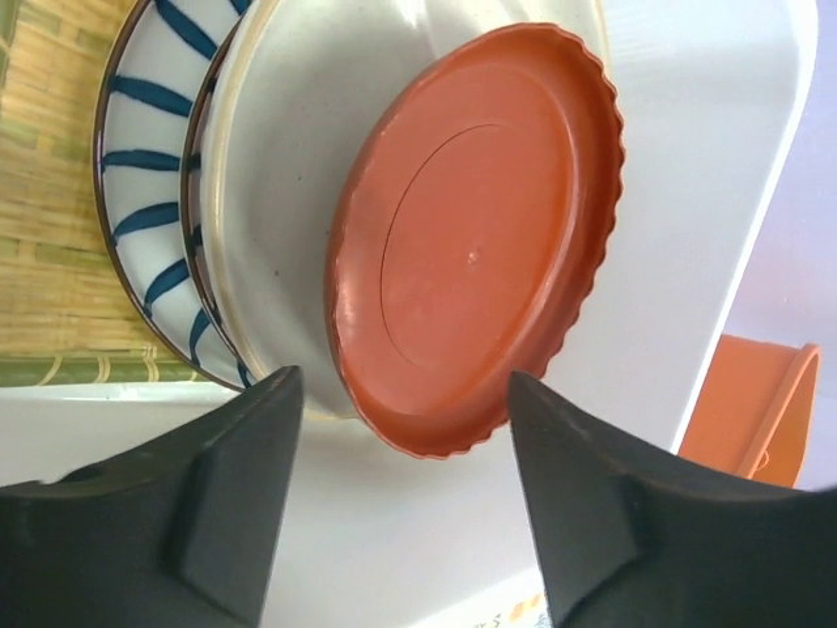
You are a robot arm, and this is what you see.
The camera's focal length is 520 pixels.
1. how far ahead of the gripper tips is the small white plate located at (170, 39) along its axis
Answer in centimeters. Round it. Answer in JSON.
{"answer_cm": 9}
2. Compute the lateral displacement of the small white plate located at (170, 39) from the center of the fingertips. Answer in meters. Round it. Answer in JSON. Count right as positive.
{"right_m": -0.08}
